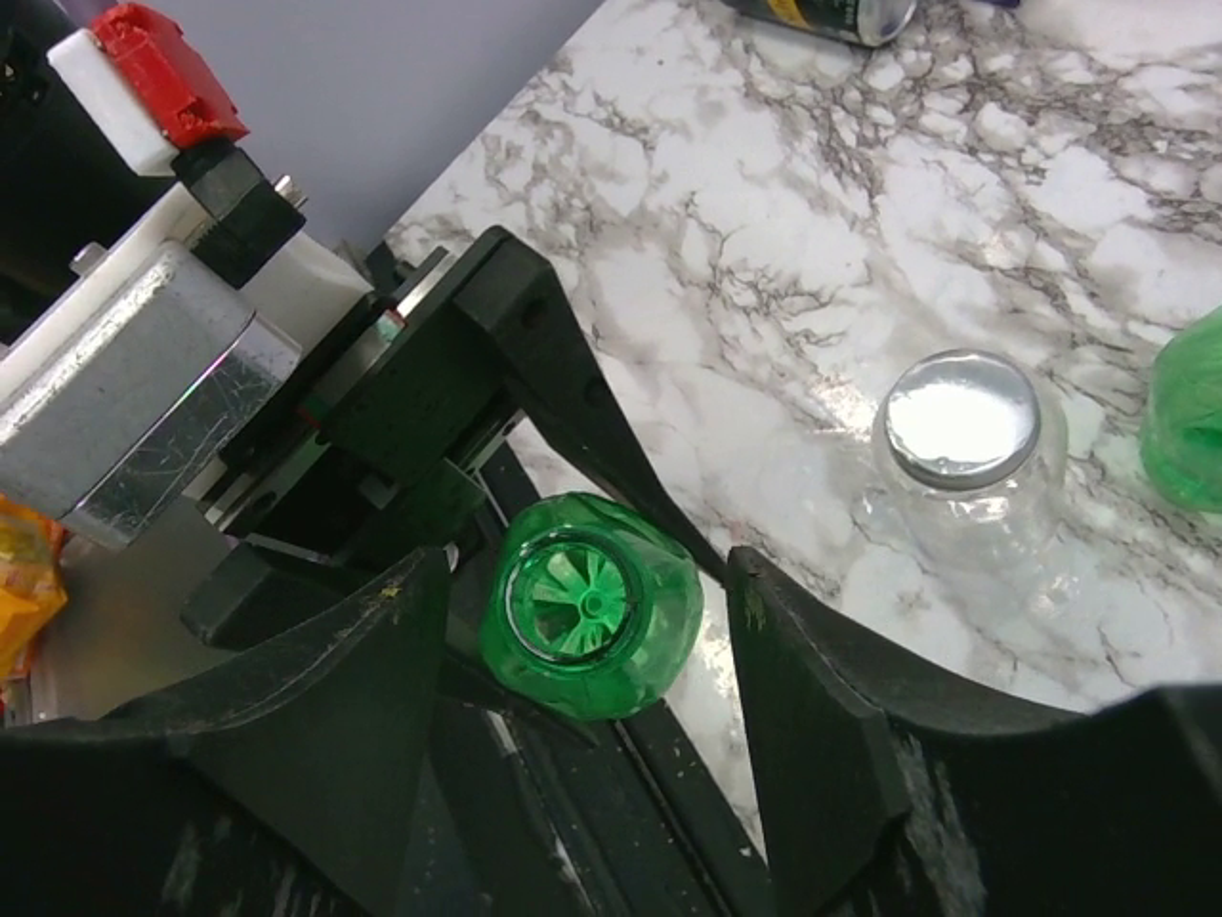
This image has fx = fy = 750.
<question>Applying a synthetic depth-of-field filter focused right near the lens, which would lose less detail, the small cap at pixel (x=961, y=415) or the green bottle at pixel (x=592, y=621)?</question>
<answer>the green bottle</answer>
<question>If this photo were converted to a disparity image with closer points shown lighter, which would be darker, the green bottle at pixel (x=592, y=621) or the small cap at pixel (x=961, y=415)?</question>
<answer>the small cap</answer>
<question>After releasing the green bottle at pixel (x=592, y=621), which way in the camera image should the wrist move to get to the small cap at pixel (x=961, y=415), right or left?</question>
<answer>right</answer>
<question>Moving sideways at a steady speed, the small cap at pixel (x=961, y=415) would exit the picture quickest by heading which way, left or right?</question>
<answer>right</answer>
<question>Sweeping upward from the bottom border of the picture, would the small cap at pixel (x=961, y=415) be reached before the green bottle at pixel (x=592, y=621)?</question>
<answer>no</answer>
